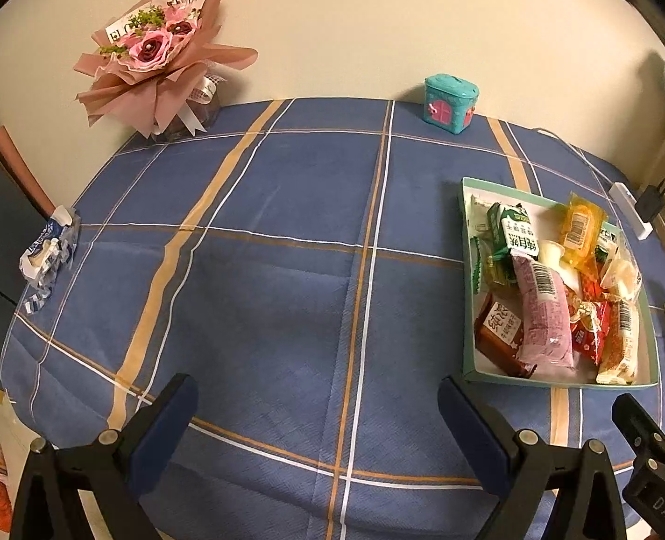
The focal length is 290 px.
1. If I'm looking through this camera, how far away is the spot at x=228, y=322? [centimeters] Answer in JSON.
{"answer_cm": 25.4}
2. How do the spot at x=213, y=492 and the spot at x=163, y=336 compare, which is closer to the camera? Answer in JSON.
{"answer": "spot at x=213, y=492"}
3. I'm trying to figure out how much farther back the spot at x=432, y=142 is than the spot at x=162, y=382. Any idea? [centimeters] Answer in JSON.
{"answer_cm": 17.3}
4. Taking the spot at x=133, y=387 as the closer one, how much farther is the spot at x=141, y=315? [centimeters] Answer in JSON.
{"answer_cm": 4.7}
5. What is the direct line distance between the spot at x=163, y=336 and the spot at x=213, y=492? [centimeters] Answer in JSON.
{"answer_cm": 16.1}
